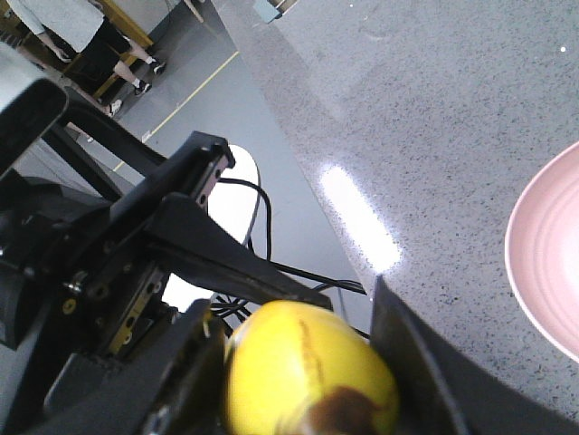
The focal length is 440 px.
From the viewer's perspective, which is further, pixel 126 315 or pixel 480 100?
pixel 480 100

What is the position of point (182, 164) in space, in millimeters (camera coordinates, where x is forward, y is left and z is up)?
(198, 46, 19)

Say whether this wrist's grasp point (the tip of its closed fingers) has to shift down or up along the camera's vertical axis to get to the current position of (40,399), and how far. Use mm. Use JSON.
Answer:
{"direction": "down", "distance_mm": 35}

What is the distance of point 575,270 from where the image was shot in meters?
0.310

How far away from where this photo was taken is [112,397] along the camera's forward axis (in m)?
0.069

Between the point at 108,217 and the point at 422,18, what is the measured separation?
578mm

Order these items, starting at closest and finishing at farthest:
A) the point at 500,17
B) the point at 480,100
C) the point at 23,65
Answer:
the point at 23,65 → the point at 480,100 → the point at 500,17

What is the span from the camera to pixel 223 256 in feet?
0.556

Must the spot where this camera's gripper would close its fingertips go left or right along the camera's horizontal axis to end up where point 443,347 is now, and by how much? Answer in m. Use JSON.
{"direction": "right", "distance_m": 0.026}

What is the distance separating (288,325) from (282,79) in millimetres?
739

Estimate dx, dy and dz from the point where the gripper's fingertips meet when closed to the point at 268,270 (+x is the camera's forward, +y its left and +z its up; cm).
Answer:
(5.2, 1.0, 0.8)

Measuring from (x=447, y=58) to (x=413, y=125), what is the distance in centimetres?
10.2

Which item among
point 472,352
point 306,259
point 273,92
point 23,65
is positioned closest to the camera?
point 23,65

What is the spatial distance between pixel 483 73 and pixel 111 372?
473 mm

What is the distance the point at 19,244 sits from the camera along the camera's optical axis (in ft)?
0.503

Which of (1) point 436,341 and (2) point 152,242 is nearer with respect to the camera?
(1) point 436,341

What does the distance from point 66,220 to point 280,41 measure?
2.669 feet

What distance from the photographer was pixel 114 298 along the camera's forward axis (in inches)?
6.90

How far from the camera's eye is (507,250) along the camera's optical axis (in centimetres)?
32.4

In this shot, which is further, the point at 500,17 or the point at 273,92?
the point at 273,92

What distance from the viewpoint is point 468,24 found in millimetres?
548

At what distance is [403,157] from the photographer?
0.487m

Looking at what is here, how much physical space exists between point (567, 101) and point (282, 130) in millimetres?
387

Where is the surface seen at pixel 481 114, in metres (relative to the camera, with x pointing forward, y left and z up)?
(0.451, -0.196, 0.093)

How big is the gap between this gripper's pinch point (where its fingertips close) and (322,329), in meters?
0.027

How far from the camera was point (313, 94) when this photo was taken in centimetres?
69.0

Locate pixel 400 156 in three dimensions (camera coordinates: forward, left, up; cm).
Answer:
(49.1, -12.5, 5.6)
